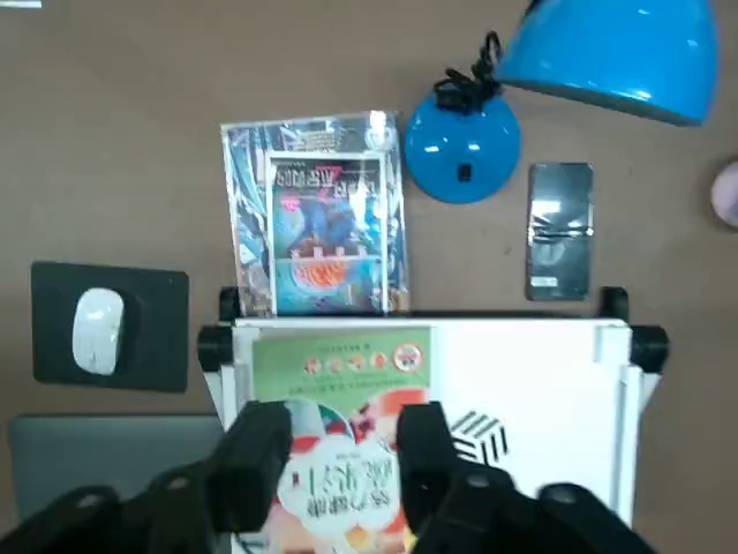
6 centimetres: is the black phone seen at x=559, y=201 wider than that?
Yes.

Length of the black phone seen at x=559, y=201 in centimeters? Roughly is fine.
17 centimetres.

Which would the camera see as farther away: the black phone seen at x=559, y=201 or the book seen at x=344, y=386?
The black phone.

How far does the small black switch seen at x=465, y=167 lie from the point of view of this shot in centimeters? Roughly is fine.
51 centimetres.

